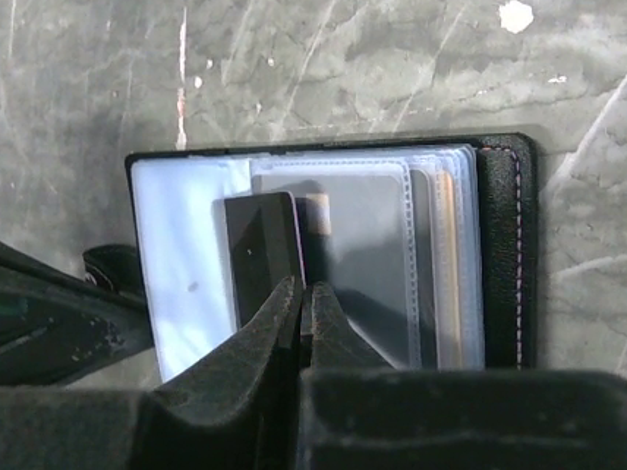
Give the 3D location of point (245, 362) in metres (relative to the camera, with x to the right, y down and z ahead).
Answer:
(-0.011, 0.020, 0.092)

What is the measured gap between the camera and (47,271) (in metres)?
0.23

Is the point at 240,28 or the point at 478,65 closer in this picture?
the point at 478,65

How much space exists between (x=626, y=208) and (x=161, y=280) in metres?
0.16

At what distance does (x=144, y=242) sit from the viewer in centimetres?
22.1

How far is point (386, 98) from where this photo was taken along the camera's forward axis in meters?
0.15

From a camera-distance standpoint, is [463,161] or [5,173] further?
[5,173]

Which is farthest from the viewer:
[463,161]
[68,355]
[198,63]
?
[68,355]

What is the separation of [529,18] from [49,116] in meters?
0.23

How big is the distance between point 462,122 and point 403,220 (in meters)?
0.03

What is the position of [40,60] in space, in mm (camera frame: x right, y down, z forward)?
(-127, -81, 269)

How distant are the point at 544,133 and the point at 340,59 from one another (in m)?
0.06

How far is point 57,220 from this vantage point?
0.947 ft

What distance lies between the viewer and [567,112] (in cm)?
12.0

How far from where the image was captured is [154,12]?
20.6cm

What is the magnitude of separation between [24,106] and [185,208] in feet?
0.48

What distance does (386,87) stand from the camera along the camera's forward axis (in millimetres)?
148

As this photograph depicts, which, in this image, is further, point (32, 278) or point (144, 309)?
point (144, 309)

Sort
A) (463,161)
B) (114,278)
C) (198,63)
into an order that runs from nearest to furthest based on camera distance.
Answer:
(463,161) < (198,63) < (114,278)

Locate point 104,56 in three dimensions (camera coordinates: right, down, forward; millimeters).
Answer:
(-84, -72, 233)

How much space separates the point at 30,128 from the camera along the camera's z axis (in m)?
0.29

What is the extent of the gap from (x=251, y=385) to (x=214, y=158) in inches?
4.60

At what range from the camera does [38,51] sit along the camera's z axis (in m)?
0.27
